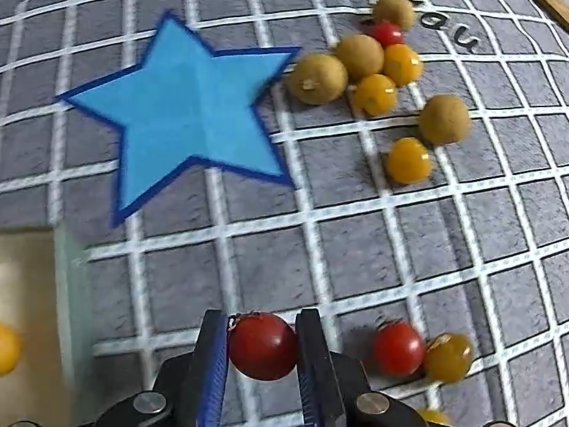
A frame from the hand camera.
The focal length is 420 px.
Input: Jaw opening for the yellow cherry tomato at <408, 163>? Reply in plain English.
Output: 0.021 meters, roughly.
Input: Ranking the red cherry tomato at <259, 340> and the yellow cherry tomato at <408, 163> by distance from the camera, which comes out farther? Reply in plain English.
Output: I think the yellow cherry tomato.
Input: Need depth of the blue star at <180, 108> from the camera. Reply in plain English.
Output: It's 0.210 meters away.
